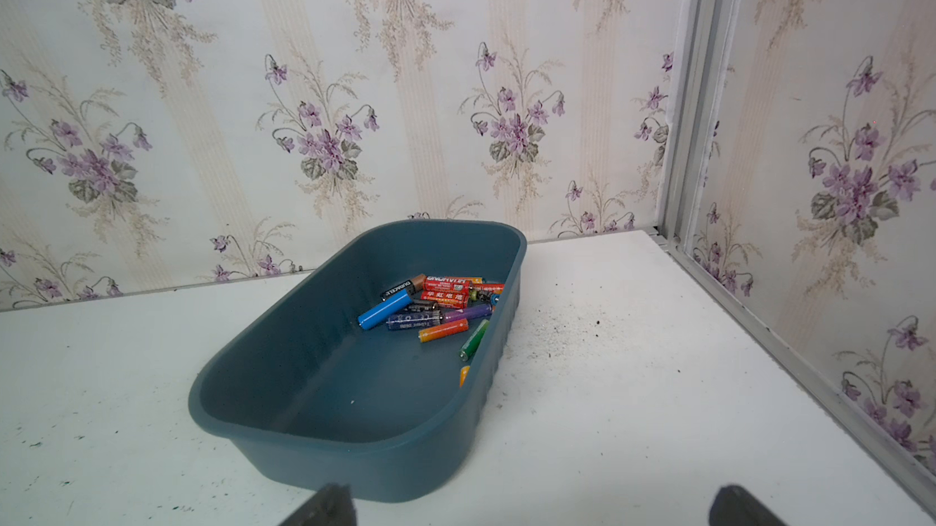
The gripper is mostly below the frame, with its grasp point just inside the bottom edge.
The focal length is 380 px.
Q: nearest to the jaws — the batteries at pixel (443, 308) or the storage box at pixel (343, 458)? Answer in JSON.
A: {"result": "storage box"}
